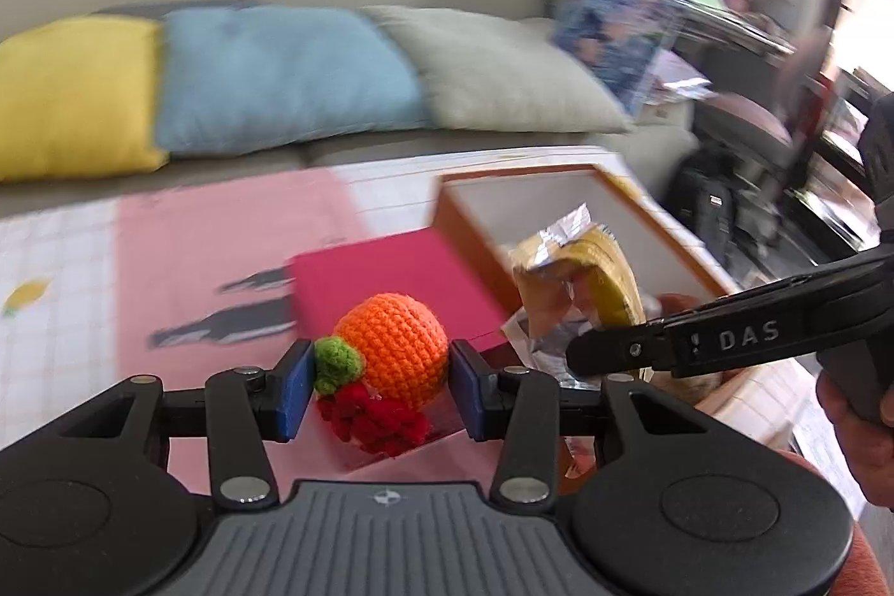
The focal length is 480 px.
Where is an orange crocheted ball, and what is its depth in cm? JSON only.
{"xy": [400, 340], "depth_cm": 13.6}
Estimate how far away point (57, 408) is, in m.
0.310
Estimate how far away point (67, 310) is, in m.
0.389
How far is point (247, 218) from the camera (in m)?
0.530
